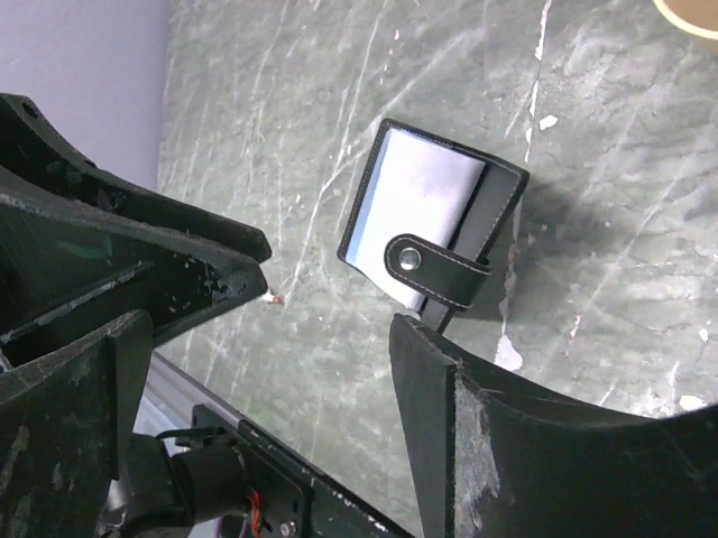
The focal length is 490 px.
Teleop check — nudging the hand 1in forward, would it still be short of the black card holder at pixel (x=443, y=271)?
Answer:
yes
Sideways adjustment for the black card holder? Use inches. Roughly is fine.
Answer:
3 right
